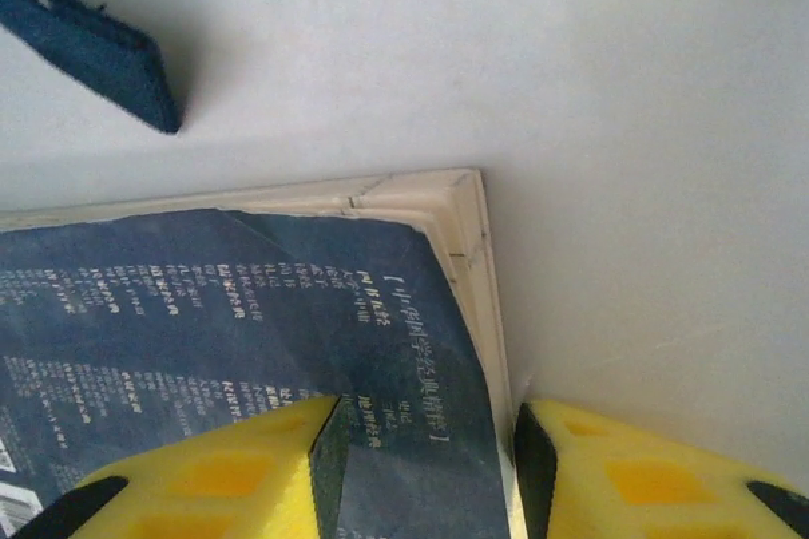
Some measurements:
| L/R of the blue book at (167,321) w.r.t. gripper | left |
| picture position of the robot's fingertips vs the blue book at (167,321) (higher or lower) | lower |
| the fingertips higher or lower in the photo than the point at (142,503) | higher |
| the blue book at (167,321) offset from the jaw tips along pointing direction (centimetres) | 1.7 |
